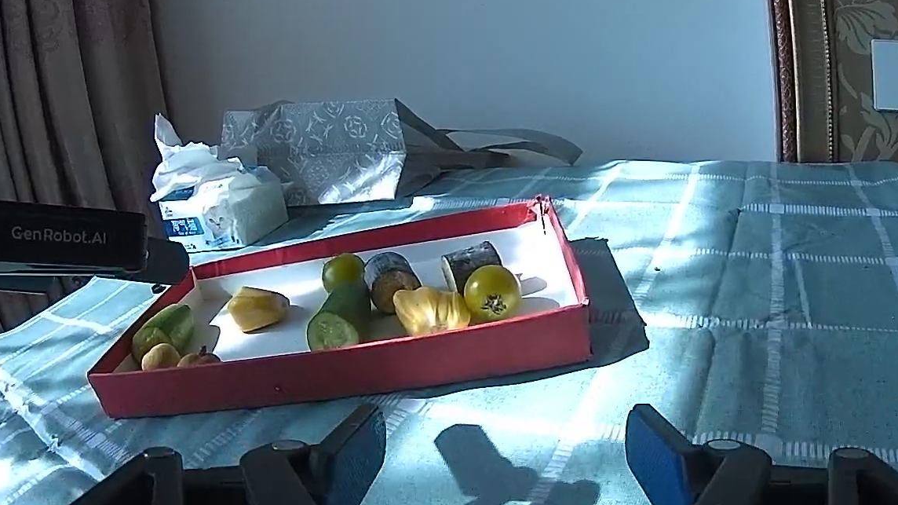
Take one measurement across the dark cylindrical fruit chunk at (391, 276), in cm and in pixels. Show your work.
Real span ≈ 3.4 cm
Edges: (371, 297), (407, 261)
Apparent span = √((407 − 371)² + (297 − 261)²) = 51 px
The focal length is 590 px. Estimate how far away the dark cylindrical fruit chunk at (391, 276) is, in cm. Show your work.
Depth = focal length × real span / apparent span = 590 × 3.4 / 51 = 39.3 cm
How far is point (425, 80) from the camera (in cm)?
93.0
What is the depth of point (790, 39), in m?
0.614
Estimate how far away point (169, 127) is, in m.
0.637
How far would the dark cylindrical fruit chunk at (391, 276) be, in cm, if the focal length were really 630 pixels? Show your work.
Depth = focal length × real span / apparent span = 630 × 3.4 / 51 = 42.0 cm
